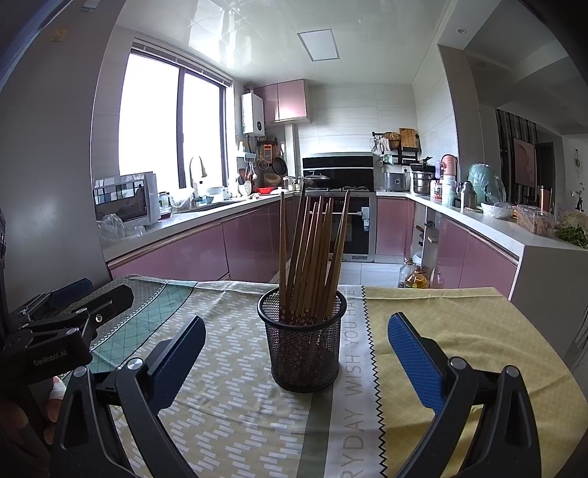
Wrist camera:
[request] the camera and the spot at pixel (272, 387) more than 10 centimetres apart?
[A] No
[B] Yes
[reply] B
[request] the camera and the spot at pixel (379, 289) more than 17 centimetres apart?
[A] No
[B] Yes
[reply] B
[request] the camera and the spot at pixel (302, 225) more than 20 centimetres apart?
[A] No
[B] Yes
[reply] B
